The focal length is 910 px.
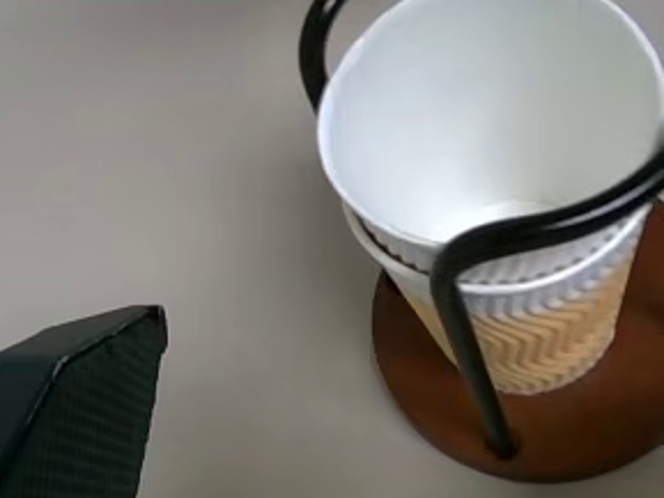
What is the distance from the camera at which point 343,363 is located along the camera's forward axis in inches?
11.50

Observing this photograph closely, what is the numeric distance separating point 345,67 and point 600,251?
69mm

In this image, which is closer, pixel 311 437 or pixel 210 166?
pixel 311 437

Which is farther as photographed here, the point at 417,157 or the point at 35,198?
the point at 35,198

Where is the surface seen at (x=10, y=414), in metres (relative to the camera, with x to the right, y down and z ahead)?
(-0.025, 0.013, 0.072)

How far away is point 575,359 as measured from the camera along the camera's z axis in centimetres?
24.1

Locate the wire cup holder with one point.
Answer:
(646, 402)

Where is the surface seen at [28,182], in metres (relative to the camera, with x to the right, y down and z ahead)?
(-0.120, -0.026, 0.364)

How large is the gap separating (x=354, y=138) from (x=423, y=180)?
0.138 feet

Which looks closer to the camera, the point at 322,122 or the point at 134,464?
the point at 134,464

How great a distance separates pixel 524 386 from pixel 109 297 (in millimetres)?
154

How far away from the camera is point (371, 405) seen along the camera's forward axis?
0.28 m

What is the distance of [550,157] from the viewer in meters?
0.24

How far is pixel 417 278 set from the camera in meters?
0.20

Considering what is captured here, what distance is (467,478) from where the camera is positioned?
0.868 ft

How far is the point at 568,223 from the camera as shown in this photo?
161mm

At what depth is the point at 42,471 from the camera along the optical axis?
0.07m
